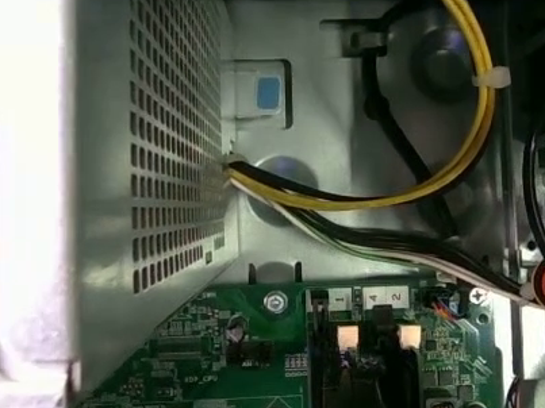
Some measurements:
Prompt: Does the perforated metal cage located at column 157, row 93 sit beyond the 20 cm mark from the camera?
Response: no

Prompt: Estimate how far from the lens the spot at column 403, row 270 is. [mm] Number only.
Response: 196

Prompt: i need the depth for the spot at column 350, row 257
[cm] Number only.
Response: 20.0

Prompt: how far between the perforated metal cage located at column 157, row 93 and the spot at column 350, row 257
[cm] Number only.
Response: 12.9

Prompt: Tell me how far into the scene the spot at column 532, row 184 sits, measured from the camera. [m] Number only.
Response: 0.137

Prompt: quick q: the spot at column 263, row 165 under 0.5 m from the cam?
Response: yes

